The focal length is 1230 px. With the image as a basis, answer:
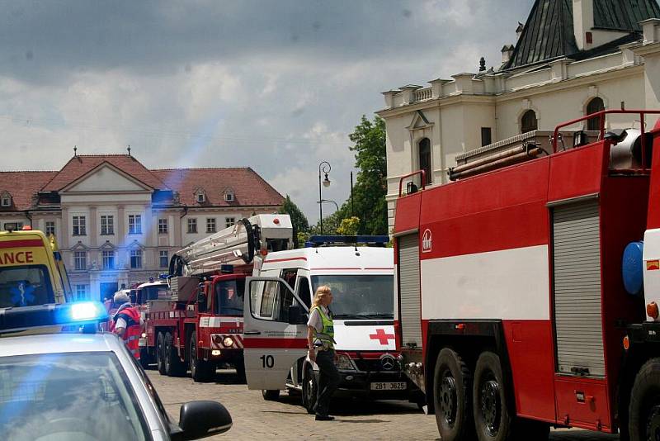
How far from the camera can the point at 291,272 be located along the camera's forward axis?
19844 mm

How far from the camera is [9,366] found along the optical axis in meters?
5.70

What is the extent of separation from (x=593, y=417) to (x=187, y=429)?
496 cm

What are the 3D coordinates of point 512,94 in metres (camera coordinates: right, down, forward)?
(11.24, -7.74, 75.88)

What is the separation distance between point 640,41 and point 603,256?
5764cm

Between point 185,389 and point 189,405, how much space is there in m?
19.0

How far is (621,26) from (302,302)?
6448 centimetres

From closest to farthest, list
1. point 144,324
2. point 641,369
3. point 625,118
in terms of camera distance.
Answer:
point 641,369
point 144,324
point 625,118

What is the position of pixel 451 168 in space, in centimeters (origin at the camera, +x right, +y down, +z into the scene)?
(136, -58, 1377)

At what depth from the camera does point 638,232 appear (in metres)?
9.59

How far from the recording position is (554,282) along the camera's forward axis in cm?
1050

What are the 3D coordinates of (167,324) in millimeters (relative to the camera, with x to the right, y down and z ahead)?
(-3985, 2552, 30172)

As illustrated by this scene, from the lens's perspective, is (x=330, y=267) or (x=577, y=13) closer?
(x=330, y=267)

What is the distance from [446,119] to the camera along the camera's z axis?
3083 inches

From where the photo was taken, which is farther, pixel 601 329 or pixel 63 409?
pixel 601 329

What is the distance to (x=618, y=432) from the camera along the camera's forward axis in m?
10.2

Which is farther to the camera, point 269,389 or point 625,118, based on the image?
point 625,118

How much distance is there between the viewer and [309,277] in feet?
62.1

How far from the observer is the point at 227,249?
2698 cm

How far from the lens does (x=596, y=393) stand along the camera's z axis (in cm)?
972

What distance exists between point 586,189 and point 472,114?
6841 centimetres

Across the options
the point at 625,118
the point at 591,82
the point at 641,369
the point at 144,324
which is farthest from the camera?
the point at 591,82

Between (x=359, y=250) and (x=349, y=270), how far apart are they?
65cm
